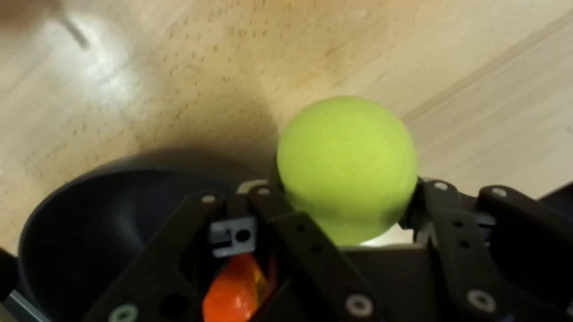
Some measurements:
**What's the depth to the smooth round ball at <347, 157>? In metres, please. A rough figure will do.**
The smooth round ball at <347, 157> is at a depth of 0.13 metres.

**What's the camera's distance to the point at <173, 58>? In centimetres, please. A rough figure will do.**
The point at <173, 58> is at a depth of 19 centimetres.

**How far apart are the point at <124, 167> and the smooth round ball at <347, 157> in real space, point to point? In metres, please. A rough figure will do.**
The distance separating the point at <124, 167> and the smooth round ball at <347, 157> is roughly 0.10 metres.

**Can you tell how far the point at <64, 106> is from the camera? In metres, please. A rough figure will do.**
In camera coordinates, the point at <64, 106> has a depth of 0.21 metres.

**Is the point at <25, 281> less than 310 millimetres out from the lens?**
yes

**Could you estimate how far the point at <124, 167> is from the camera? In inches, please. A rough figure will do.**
The point at <124, 167> sits 6 inches from the camera.

